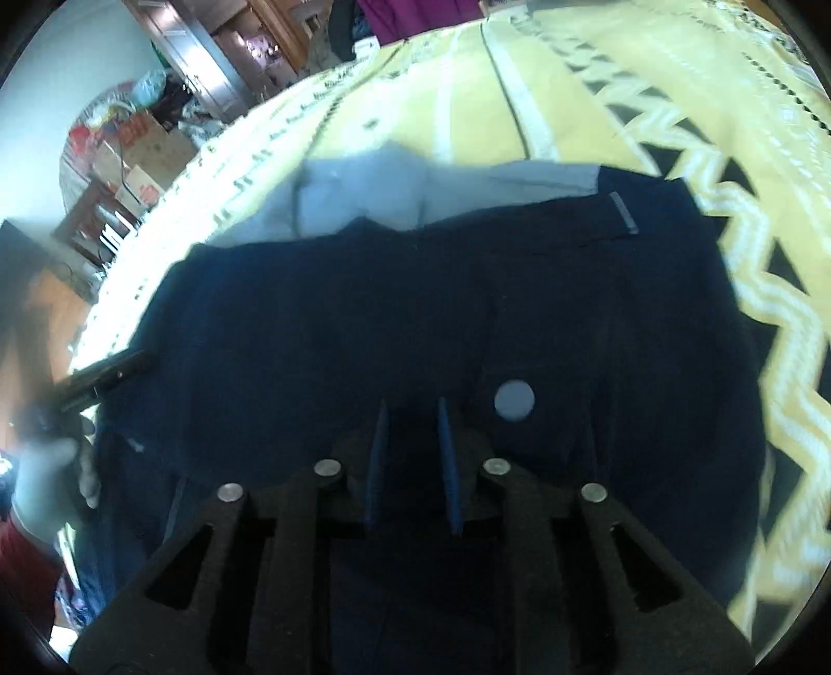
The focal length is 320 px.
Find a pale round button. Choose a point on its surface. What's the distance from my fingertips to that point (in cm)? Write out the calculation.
Where the fingertips would meet: at (421, 433), depth ≈ 12.9 cm
Pale round button: at (513, 398), depth ≈ 12.3 cm
Forward = object depth − fingertip depth = 12.3 − 12.9 = -0.6 cm
Right of the fingertips ≈ 3.7 cm
Down from the fingertips ≈ -1.5 cm
Straight-line distance = √(forward² + right² + down²) = √((-0.6)² + 3.7² + (-1.5)²) = 4.0 cm
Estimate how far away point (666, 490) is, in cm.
8.5
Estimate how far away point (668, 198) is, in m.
0.14
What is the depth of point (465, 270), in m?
0.16
